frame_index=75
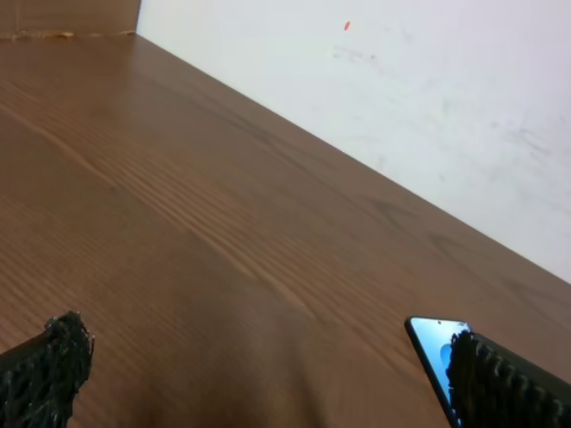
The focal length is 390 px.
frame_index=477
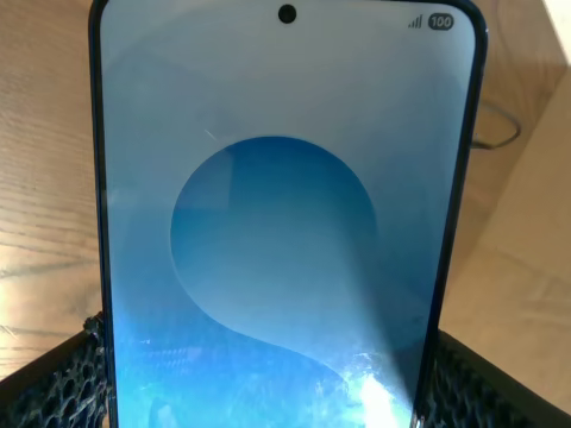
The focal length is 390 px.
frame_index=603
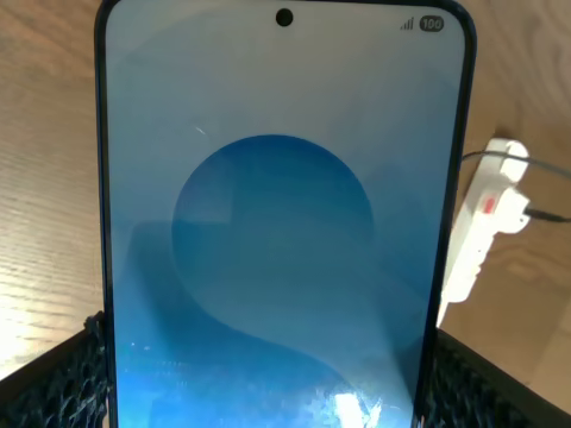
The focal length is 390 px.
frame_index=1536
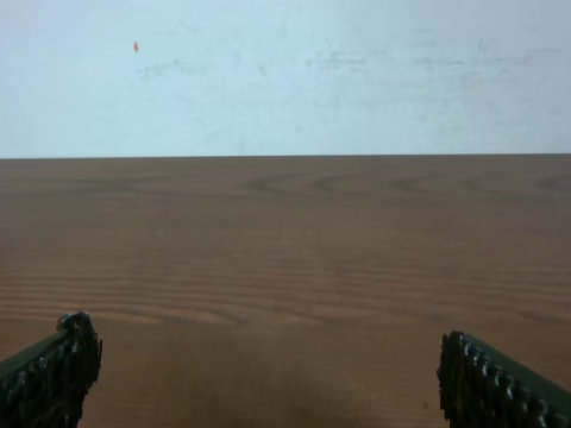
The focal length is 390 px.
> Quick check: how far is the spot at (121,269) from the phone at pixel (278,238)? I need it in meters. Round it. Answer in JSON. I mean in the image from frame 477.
{"value_m": 0.03}
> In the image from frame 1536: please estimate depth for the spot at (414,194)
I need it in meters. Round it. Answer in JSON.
{"value_m": 0.52}
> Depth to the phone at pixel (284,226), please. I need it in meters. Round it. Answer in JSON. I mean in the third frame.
{"value_m": 0.08}
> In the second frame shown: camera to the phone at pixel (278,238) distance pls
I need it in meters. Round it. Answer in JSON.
{"value_m": 0.08}
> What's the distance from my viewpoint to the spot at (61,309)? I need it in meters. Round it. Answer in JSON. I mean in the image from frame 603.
{"value_m": 0.27}
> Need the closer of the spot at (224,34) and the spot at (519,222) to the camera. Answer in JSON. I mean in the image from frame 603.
{"value": "spot at (224,34)"}
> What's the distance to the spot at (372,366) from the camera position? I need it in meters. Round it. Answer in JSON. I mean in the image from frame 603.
{"value_m": 0.09}
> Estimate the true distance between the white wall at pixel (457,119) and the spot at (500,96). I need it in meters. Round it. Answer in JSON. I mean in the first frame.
{"value_m": 0.06}
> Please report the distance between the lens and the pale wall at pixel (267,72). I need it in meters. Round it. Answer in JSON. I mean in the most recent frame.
{"value_m": 0.56}
